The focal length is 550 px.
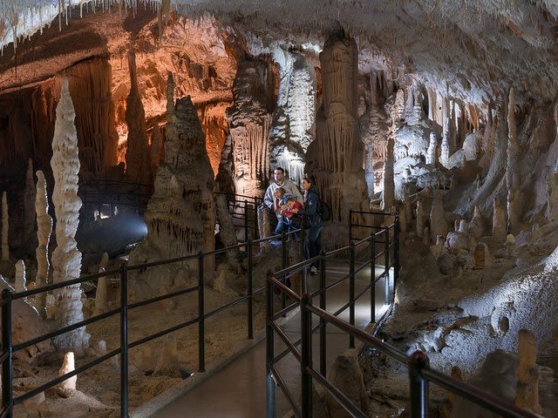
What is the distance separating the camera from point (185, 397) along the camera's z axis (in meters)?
3.83

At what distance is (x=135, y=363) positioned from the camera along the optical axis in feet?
22.1

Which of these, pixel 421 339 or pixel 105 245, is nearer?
pixel 421 339

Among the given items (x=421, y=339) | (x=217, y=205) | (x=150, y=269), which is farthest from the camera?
(x=217, y=205)

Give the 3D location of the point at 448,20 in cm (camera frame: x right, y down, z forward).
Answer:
(353, -393, 1158)

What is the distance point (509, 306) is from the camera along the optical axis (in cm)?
668

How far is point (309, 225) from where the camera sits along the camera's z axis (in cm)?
877

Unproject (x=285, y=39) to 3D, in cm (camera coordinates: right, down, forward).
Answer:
(19, -488, 1589)

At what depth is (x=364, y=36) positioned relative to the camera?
1423 cm

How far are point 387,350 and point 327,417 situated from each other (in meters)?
2.43

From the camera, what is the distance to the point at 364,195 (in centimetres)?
1418

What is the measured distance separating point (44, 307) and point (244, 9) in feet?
26.2

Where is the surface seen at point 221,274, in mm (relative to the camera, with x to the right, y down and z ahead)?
(-1099, 1246, 10425)

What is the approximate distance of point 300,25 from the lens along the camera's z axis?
14.2m

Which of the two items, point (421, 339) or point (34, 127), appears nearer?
point (421, 339)

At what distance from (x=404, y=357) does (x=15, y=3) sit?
26.5ft

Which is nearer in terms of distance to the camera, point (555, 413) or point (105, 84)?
point (555, 413)

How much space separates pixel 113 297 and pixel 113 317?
1.75 m

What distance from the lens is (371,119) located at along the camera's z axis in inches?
896

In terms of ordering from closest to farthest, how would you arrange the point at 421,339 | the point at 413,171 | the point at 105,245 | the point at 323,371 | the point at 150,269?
the point at 323,371 < the point at 421,339 < the point at 150,269 < the point at 105,245 < the point at 413,171

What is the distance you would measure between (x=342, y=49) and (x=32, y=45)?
27.0 feet

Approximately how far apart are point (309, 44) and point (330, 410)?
47.0 ft

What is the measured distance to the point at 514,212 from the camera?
11.9 m
